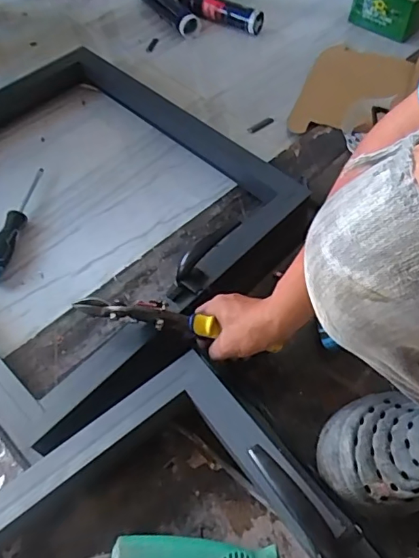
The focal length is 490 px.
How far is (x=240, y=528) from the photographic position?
53.9 centimetres

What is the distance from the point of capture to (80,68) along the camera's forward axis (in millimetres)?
897

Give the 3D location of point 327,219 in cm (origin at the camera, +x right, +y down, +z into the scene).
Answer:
(6.0, -3.1, 24.4)

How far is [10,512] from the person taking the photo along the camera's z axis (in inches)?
19.60

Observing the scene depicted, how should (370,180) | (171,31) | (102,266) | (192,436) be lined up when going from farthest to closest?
(171,31) > (102,266) > (192,436) > (370,180)

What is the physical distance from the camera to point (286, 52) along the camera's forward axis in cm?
98.4

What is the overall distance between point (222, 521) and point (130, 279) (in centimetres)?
32.3

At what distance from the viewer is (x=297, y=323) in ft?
1.705

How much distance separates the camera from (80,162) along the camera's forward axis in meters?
0.849

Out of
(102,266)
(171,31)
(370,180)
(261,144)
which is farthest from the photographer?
(171,31)

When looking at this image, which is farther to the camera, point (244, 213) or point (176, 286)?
point (244, 213)

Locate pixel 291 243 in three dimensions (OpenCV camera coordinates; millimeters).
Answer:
(129, -57, 752)

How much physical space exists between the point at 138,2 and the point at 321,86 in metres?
0.490

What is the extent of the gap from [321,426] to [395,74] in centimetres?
70.4

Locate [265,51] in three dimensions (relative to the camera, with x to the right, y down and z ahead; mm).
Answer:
(120, -483, 999)

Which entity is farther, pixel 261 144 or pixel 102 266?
pixel 261 144

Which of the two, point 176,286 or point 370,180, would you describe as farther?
point 176,286

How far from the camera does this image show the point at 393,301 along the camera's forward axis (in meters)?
0.215

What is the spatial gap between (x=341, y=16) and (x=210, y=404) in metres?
0.924

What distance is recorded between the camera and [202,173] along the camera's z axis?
810 millimetres

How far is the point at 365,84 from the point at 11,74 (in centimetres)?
72.3

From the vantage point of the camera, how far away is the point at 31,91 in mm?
891

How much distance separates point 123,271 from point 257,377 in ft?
0.783
